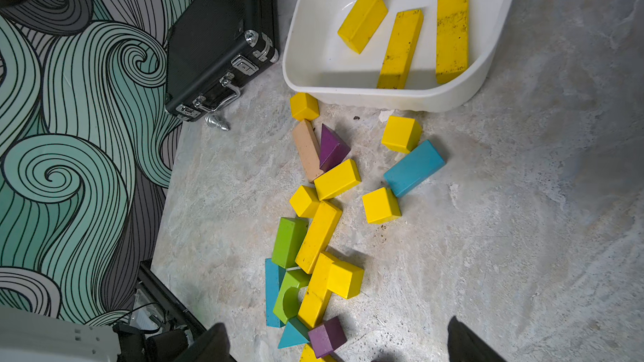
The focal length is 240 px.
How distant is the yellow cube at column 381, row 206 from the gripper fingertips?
177 millimeters
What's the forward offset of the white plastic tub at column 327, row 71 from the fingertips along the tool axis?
337 millimeters
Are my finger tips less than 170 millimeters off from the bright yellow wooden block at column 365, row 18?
no
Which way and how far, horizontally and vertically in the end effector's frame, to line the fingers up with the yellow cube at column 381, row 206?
right by 52 millimeters and down by 33 millimeters
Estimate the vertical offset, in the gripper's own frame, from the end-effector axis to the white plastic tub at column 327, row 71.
up by 90 millimeters
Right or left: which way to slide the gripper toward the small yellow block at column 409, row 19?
right
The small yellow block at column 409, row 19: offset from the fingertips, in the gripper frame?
right by 89 millimeters, up by 140 millimeters and forward by 279 millimeters
